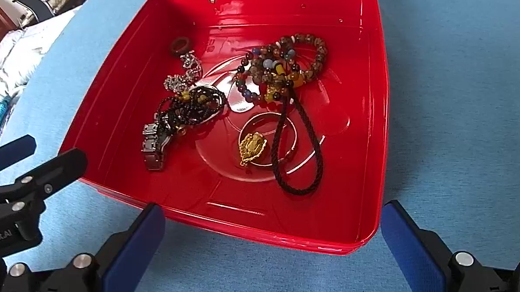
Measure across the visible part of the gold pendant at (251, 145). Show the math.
Actual size ≈ 2.4 cm
Edges: (240, 157), (262, 135)
Apparent size = sqrt((262 - 240)^2 + (157 - 135)^2) = 31 px
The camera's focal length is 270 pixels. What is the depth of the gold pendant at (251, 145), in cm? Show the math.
Depth = focal length * actual size / apparent size = 270 * 2.4 / 31 = 20.9 cm
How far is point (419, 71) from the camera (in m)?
0.224
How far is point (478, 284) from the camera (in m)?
0.048
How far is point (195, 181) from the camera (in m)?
0.207
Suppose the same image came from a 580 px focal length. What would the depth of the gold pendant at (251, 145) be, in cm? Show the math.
Depth = focal length * actual size / apparent size = 580 * 2.4 / 31 = 44.9 cm
